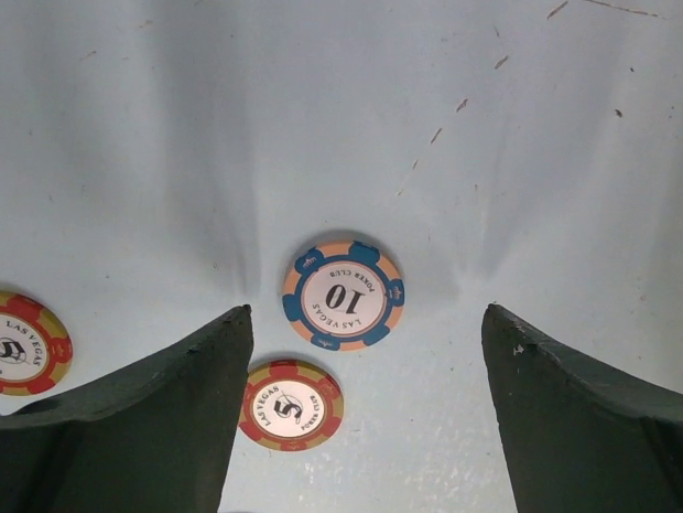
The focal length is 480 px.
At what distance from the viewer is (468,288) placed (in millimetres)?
158

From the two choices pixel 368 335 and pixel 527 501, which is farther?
pixel 368 335

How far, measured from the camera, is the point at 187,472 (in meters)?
0.100

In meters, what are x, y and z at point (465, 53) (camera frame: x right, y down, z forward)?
(0.035, -0.056, 0.130)

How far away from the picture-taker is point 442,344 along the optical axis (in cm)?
16.6

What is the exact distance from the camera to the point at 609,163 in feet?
0.463

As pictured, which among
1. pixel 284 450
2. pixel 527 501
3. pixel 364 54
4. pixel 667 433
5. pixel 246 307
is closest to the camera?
pixel 667 433

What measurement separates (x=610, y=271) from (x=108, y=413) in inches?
6.00

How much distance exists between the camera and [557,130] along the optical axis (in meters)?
0.138

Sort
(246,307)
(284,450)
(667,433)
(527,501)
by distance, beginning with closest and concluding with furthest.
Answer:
(667,433), (527,501), (246,307), (284,450)

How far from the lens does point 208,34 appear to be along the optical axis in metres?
0.129

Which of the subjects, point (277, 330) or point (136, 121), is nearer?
point (136, 121)

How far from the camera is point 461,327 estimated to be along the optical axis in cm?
16.4

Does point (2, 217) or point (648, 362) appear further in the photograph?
point (648, 362)

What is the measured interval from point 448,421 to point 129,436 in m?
0.132

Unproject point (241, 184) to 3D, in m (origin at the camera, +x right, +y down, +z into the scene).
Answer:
(-0.030, -0.021, 0.145)

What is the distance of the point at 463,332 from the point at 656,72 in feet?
0.325

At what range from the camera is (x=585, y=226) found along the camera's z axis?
14.9cm

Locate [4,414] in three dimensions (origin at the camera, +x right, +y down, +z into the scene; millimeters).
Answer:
(-121, 57, 176)

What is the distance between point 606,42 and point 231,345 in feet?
0.440

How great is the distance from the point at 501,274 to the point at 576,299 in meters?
0.030

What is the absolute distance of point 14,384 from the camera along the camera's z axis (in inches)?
6.72

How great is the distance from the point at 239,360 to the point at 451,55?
0.104 m
